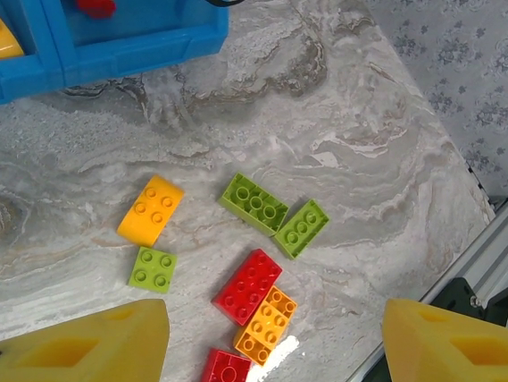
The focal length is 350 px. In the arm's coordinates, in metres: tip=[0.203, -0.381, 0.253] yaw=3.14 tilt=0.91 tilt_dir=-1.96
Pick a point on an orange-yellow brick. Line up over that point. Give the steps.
Orange-yellow brick: at (144, 222)
Going straight down, the gripper lands at: (153, 321)
Offset right in the picture ≈ -0.019 m
Offset up in the picture ≈ 0.078 m
Picture right, in the arm's axes = (cos(yaw), sin(yaw)) = (cos(3.14), sin(3.14)) = (-1.000, 0.002)
Picture up, in the arm's axes = (-sin(yaw), cos(yaw)) = (-0.002, -1.000)
Move = offset right × picture right + offset up × picture up = -0.019 × (-1.000, 0.002) + 0.078 × (-0.002, -1.000) = (0.019, -0.078) m
Target = tip + move = (0.203, -0.381) + (0.019, -0.078) = (0.222, -0.459) m
Distance to move = √(0.019² + (-0.078)²) = 0.080 m
Lined up before moving (within 0.02 m)? 0.080 ≥ 0.02, so no
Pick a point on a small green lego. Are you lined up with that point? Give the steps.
Small green lego: at (154, 268)
Going straight down, the gripper lands at: (153, 321)
Offset right in the picture ≈ -0.007 m
Offset up in the picture ≈ 0.040 m
Picture right, in the arm's axes = (cos(yaw), sin(yaw)) = (cos(3.14), sin(3.14)) = (-1.000, 0.002)
Picture up, in the arm's axes = (-sin(yaw), cos(yaw)) = (-0.002, -1.000)
Move = offset right × picture right + offset up × picture up = -0.007 × (-1.000, 0.002) + 0.040 × (-0.002, -1.000) = (0.007, -0.040) m
Target = tip + move = (0.203, -0.381) + (0.007, -0.040) = (0.210, -0.421) m
Distance to move = √(0.007² + (-0.040)²) = 0.041 m
Lined up (within 0.02 m)? 0.041 ≥ 0.02, so no
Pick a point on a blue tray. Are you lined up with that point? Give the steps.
Blue tray: at (92, 54)
Going straight down, the gripper lands at: (153, 321)
Offset right in the picture ≈ -0.079 m
Offset up in the picture ≈ 0.198 m
Picture right, in the arm's axes = (cos(yaw), sin(yaw)) = (cos(3.14), sin(3.14)) = (-1.000, 0.002)
Picture up, in the arm's axes = (-sin(yaw), cos(yaw)) = (-0.002, -1.000)
Move = offset right × picture right + offset up × picture up = -0.079 × (-1.000, 0.002) + 0.198 × (-0.002, -1.000) = (0.079, -0.198) m
Target = tip + move = (0.203, -0.381) + (0.079, -0.198) = (0.282, -0.579) m
Distance to move = √(0.079² + (-0.198)²) = 0.213 m
Lined up (within 0.02 m)? 0.213 ≥ 0.02, so no
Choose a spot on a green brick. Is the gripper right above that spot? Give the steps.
Green brick: at (243, 199)
Going straight down, the gripper lands at: (153, 321)
Offset right in the picture ≈ 0.069 m
Offset up in the picture ≈ 0.112 m
Picture right, in the arm's axes = (cos(yaw), sin(yaw)) = (cos(3.14), sin(3.14)) = (-1.000, 0.002)
Picture up, in the arm's axes = (-sin(yaw), cos(yaw)) = (-0.002, -1.000)
Move = offset right × picture right + offset up × picture up = 0.069 × (-1.000, 0.002) + 0.112 × (-0.002, -1.000) = (-0.069, -0.112) m
Target = tip + move = (0.203, -0.381) + (-0.069, -0.112) = (0.134, -0.493) m
Distance to move = √((-0.069)² + (-0.112)²) = 0.132 m
Lined up (within 0.02 m)? 0.132 ≥ 0.02, so no
